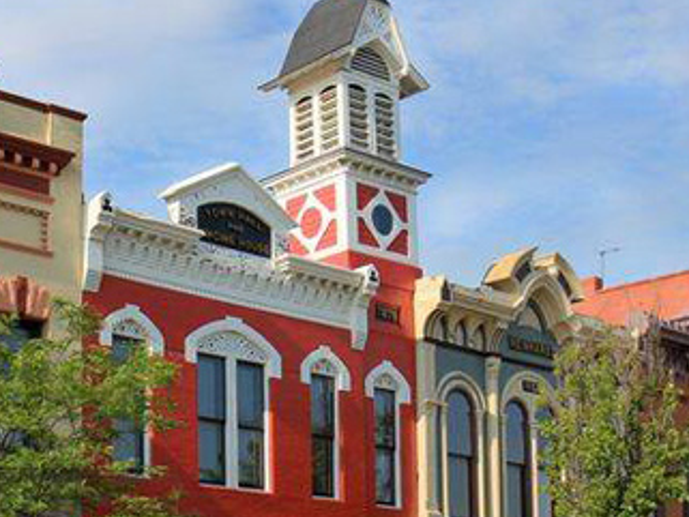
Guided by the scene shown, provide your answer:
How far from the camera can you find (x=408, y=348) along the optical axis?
34.3 metres

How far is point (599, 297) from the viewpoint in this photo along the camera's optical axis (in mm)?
54134

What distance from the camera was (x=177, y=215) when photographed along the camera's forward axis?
30.2 m

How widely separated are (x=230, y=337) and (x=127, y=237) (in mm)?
2897

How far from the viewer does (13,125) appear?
27644 mm

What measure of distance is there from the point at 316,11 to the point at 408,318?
691cm

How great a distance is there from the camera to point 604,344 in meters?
34.6

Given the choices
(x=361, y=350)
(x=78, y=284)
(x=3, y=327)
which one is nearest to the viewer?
(x=3, y=327)

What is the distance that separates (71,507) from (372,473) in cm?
968

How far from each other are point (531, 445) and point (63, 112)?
43.8ft

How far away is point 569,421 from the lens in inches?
1323

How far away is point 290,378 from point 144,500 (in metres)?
9.21

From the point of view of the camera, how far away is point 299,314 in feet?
105

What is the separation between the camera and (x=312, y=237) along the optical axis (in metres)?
34.7

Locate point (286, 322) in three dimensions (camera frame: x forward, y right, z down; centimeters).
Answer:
(3179, -105, 117)

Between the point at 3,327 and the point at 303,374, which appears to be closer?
the point at 3,327

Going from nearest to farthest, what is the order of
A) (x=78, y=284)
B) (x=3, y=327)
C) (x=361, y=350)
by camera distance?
(x=3, y=327), (x=78, y=284), (x=361, y=350)

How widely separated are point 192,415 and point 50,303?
3586 mm

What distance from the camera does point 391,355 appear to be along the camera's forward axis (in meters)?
33.9

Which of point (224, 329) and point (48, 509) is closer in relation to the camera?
point (48, 509)

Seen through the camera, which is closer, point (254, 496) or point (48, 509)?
point (48, 509)

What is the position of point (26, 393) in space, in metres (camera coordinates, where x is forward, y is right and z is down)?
(21.38, -3.89, 1.66)

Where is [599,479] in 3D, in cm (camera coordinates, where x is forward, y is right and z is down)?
(3315, 485, 420)
